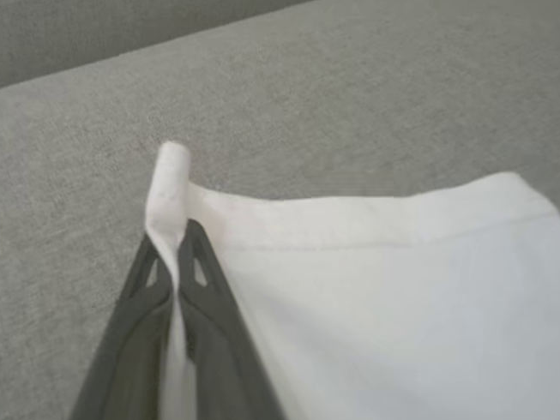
1. What's the camera's distance to point x=496, y=207?
approximately 6.0 in
2. I'd like the distance from the camera to point x=201, y=100.
approximately 6.2 in
3. How far is point x=484, y=52 away from point x=201, y=100?
approximately 5.0 in
4. What distance is there between point x=502, y=282 and point x=182, y=23?
approximately 10.2 in
5. distance from camera to point x=466, y=32?
approximately 8.3 in
6. Which of point x=101, y=76 or point x=182, y=23 is the shorter distance from the camera?
point x=101, y=76
7. How far away from the viewer does point x=502, y=282 sit?
approximately 5.4 in
